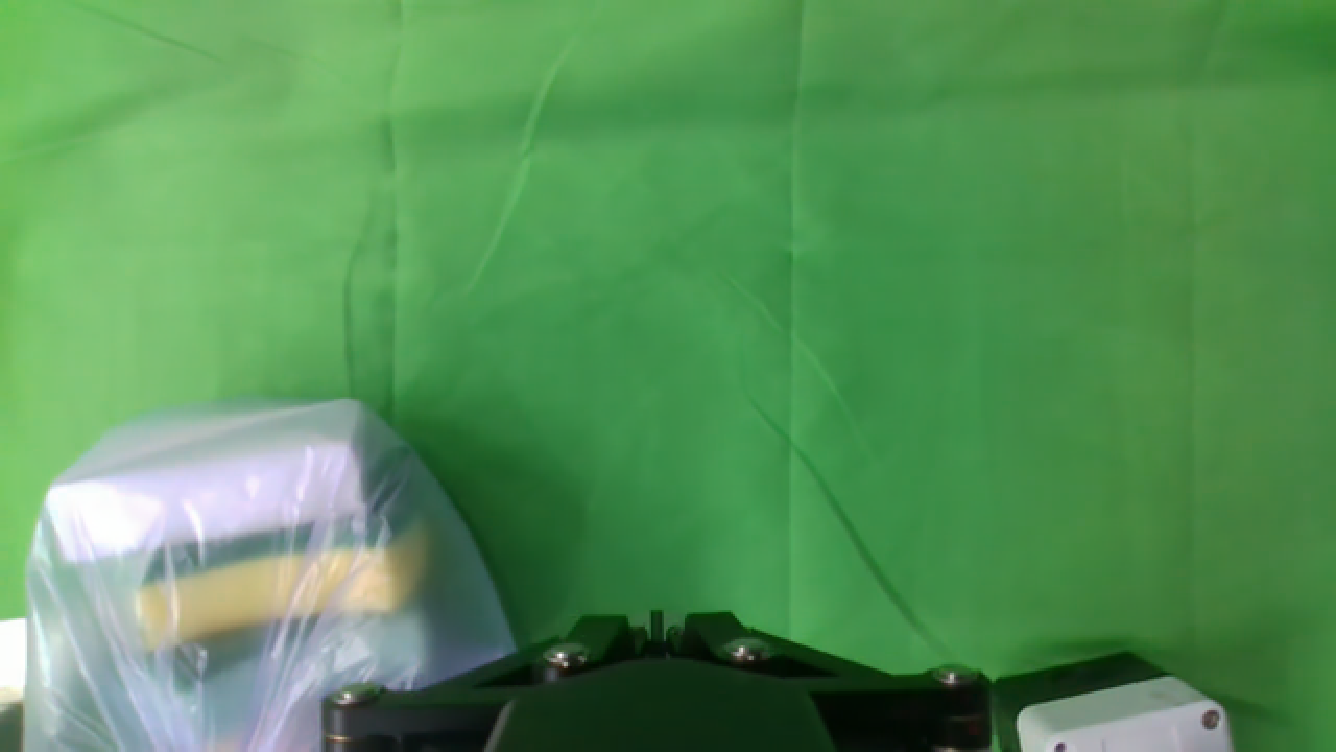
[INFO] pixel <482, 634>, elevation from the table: 0.077 m
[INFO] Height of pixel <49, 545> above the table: 0.105 m
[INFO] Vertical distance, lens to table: 0.425 m
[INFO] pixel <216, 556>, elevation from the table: 0.104 m
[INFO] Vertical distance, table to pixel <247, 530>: 0.099 m
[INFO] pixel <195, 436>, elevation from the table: 0.076 m
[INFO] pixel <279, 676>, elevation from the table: 0.102 m
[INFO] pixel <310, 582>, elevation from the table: 0.095 m
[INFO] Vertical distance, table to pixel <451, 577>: 0.070 m
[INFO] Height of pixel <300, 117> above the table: 0.000 m
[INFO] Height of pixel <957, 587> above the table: 0.000 m
